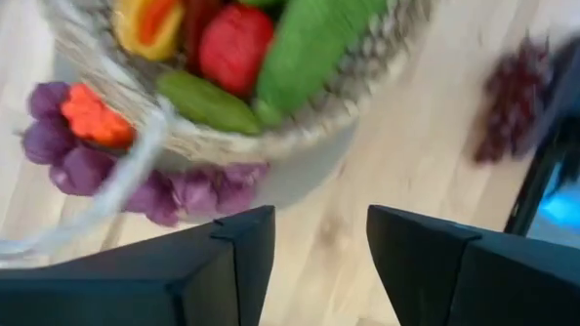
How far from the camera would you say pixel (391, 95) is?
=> About 39.4 cm
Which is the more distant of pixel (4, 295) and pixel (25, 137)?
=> Pixel (25, 137)
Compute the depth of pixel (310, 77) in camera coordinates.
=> About 27.8 cm
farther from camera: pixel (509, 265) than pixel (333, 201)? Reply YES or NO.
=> NO
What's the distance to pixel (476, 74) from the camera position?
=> About 39.8 cm
